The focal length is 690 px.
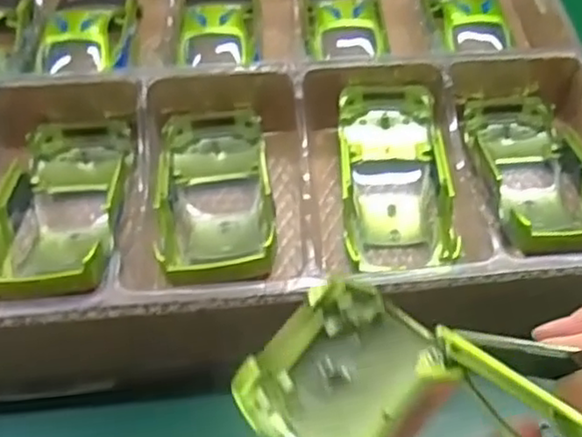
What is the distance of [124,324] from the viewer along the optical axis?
0.946 feet

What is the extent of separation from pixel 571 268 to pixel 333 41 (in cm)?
22.0

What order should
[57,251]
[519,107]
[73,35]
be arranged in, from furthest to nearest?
[73,35] → [519,107] → [57,251]

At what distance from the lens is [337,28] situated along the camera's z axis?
0.426m

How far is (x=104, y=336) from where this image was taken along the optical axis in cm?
29.3

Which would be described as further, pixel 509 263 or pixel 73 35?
pixel 73 35

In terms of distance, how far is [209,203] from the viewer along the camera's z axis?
0.378 m

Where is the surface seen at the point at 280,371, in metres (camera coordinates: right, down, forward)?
(-0.003, 0.046, 0.208)

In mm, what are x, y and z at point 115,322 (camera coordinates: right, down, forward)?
(-70, 42, 287)

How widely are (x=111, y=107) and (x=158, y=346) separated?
156 mm

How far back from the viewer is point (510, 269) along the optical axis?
0.281 meters

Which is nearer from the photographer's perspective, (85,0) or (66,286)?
(66,286)

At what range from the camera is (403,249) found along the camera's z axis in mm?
344

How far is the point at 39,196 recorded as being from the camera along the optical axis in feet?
1.248

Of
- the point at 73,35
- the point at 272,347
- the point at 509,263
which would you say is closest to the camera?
the point at 272,347

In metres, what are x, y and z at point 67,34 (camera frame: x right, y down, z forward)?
(-0.131, -0.109, 0.433)

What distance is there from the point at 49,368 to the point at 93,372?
0.017m

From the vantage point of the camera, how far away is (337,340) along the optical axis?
213 millimetres

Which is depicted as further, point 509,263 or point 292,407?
point 509,263

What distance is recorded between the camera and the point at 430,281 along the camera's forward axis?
0.281 m

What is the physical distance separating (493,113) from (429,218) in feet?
0.307

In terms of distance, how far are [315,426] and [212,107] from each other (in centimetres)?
23.2

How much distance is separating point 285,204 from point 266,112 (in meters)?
0.061
